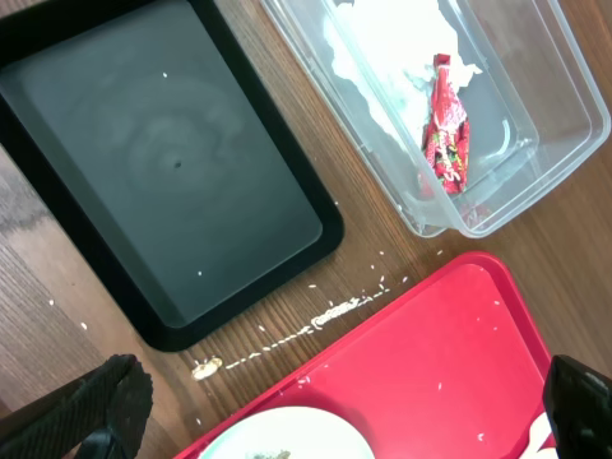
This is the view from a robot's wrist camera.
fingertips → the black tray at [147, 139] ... 0.326 metres
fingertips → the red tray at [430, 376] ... 0.367 metres
